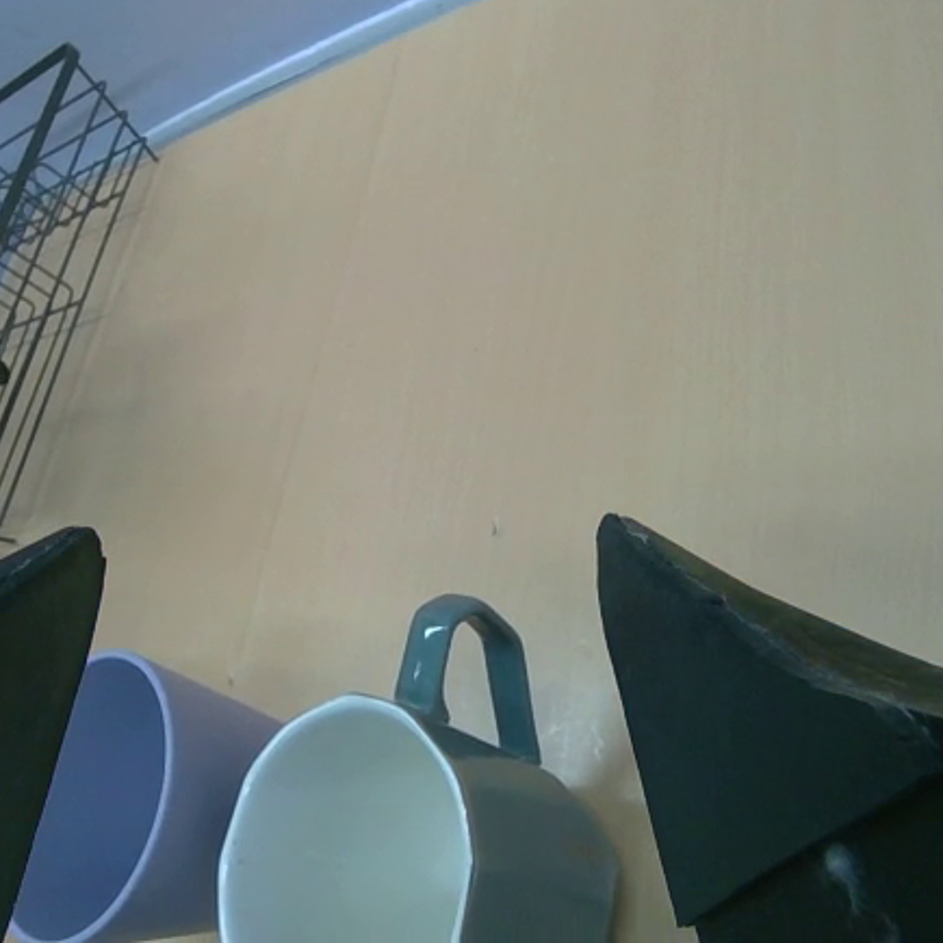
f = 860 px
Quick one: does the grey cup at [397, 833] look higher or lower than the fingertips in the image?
lower

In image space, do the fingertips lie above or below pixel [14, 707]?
above

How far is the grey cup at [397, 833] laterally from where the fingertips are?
right: 0.011 meters

